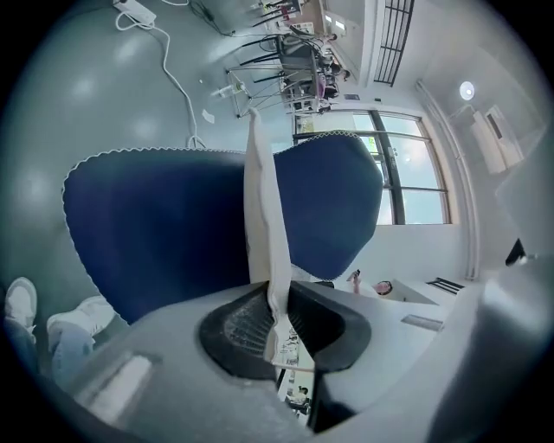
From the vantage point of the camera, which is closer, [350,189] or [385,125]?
[350,189]

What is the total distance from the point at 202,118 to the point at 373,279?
10.761 feet

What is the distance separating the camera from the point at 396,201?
2319 mm

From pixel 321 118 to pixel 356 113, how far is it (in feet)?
3.45

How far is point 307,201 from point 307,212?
0.106 ft

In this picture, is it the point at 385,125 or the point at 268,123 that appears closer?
the point at 268,123

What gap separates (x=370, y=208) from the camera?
1.161 feet

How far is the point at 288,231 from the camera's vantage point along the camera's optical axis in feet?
1.25

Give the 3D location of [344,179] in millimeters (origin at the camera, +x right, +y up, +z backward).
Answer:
(166, 99, -297)

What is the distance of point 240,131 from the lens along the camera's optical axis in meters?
0.89

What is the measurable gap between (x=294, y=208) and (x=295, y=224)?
0.155 feet

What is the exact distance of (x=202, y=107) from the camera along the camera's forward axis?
52.9cm

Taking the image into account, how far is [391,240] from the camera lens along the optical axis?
208.6cm

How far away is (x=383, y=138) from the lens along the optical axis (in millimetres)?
2475

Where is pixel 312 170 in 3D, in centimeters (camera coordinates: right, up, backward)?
(8.2, 11.5, -29.5)

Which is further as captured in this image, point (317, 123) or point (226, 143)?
point (317, 123)

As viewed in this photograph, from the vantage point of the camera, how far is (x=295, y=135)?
10.036 feet
